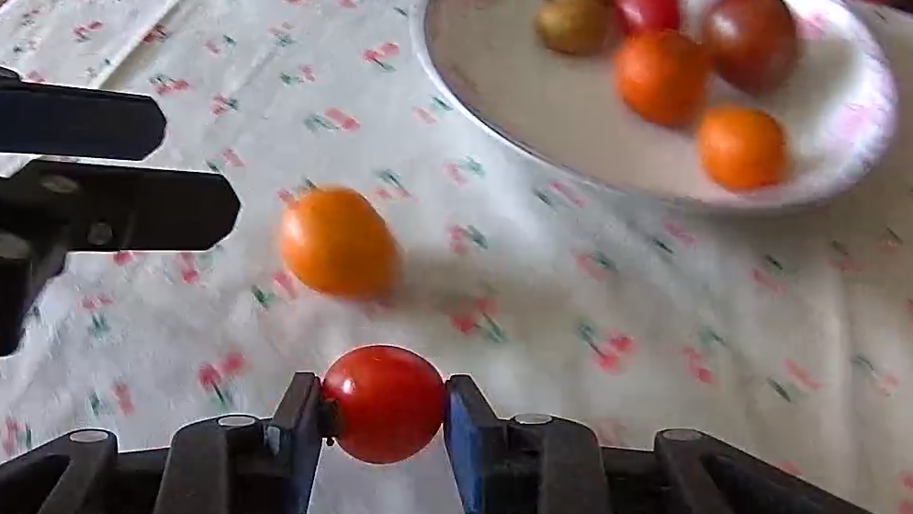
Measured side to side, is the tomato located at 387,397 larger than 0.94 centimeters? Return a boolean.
true
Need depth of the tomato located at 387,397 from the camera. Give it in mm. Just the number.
128
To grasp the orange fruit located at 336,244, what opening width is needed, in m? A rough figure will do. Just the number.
0.03
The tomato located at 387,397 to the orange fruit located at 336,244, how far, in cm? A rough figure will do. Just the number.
7
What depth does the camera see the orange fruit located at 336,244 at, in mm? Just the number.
192
